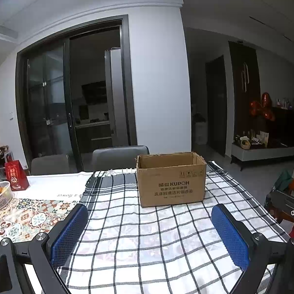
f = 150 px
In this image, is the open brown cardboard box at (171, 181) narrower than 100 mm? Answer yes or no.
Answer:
No
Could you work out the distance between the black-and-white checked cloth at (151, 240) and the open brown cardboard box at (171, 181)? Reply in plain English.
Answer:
In the real scene, the black-and-white checked cloth at (151, 240) and the open brown cardboard box at (171, 181) are separated by 199 mm, point to point.
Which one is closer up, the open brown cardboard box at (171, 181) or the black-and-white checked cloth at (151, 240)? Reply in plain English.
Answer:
Of the open brown cardboard box at (171, 181) and the black-and-white checked cloth at (151, 240), nearest the camera position is the black-and-white checked cloth.
